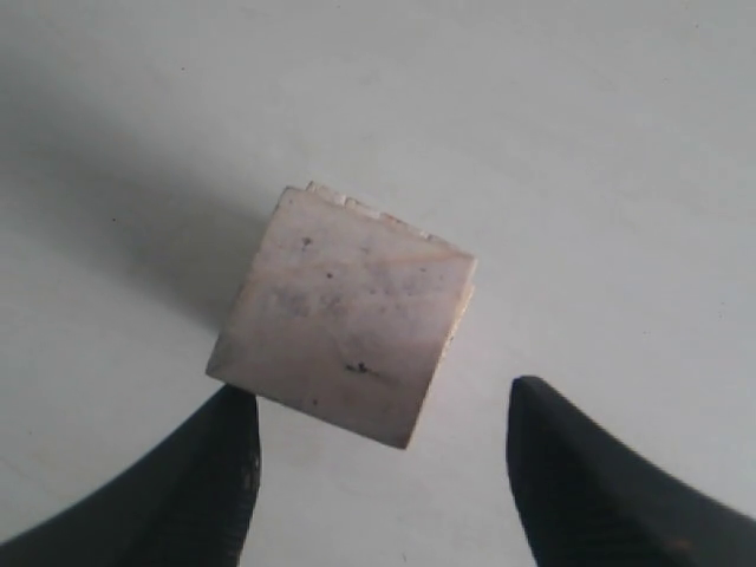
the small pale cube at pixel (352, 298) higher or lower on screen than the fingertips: higher
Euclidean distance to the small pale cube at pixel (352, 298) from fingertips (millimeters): 29
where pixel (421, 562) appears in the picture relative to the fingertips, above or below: below
